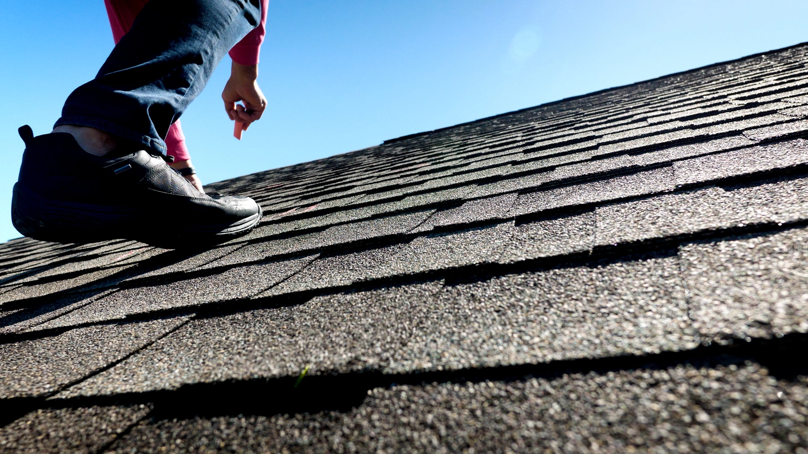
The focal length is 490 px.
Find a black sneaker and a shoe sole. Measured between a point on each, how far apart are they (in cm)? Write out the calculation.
Black sneaker: pixel (118, 198), depth ≈ 56.3 cm
Shoe sole: pixel (111, 224), depth ≈ 56.7 cm
Offset in the image plane ≈ 3.2 cm
Depth offset = 56.7 − 56.3 = 0.4 cm
Straight-line distance = √(offset in the image plane² + depth offset²) = √(3.2² + 0.4²) = 3.2 cm
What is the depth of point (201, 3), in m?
0.589
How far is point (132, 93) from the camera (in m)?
0.557
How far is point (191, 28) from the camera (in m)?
0.586
